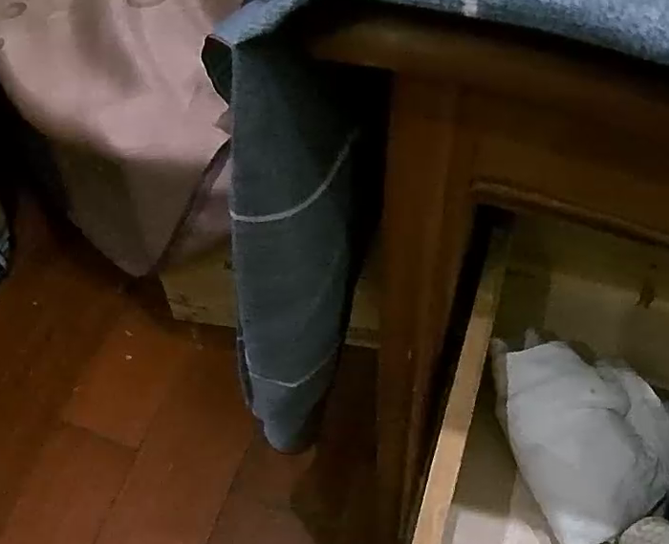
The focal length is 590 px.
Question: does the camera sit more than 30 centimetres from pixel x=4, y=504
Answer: Yes.

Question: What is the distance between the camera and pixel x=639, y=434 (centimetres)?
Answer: 25.7 centimetres.

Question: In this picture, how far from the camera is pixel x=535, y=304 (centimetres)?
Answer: Its depth is about 34.1 centimetres.

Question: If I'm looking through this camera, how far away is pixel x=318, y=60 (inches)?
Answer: 6.5 inches, roughly.

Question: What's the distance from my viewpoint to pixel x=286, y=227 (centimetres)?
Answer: The camera is 21.0 centimetres from pixel x=286, y=227.

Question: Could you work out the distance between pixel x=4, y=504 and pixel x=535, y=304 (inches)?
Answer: My estimate is 23.9 inches.

